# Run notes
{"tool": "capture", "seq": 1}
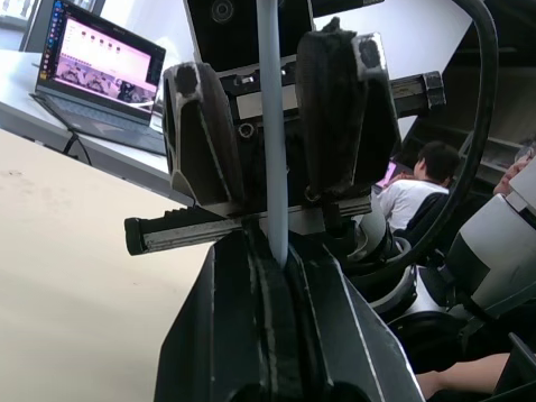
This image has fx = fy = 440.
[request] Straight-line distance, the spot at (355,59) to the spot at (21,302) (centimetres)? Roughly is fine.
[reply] 28 cm
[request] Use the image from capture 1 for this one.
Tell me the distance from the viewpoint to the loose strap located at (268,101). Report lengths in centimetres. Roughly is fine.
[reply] 8 cm
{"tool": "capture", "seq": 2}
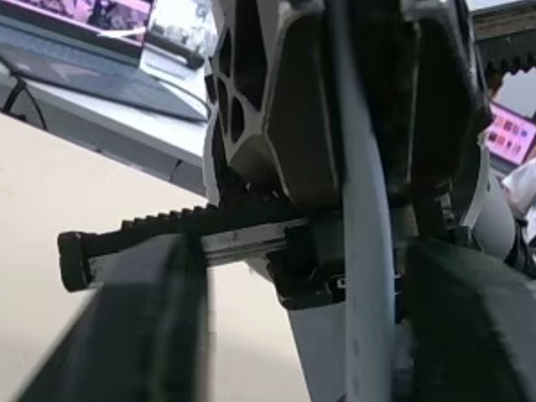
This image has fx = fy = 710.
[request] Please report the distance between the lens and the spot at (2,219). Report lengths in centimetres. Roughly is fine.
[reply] 42 cm
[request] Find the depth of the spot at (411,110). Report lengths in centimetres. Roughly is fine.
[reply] 9 cm
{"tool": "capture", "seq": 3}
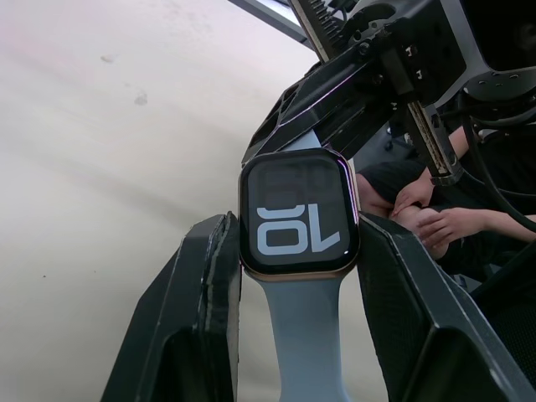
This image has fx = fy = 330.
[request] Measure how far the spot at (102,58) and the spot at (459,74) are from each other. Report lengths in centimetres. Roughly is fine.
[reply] 27 cm
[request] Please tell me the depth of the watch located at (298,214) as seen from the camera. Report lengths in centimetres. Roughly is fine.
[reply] 10 cm
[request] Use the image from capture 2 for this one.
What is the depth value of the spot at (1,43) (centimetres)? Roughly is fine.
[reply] 101 cm
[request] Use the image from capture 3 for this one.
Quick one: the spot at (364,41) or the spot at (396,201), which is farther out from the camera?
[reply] The spot at (396,201)
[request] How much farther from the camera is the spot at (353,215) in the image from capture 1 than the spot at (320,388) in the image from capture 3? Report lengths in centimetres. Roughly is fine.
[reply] 5 cm
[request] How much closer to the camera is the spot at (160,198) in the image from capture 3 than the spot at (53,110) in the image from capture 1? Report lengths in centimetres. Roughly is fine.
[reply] 75 cm
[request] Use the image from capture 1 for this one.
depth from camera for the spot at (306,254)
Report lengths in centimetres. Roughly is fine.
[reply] 8 cm
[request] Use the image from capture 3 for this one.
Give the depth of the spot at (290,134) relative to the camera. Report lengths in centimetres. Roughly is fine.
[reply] 11 cm
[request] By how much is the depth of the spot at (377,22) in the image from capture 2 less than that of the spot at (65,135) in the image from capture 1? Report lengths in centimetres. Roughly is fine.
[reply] 82 cm
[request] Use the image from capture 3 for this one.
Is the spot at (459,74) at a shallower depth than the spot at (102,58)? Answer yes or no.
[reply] Yes
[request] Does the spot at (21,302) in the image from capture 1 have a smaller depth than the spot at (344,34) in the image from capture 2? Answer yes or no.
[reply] No
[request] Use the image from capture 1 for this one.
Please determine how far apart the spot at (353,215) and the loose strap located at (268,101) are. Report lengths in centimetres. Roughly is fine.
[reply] 7 cm
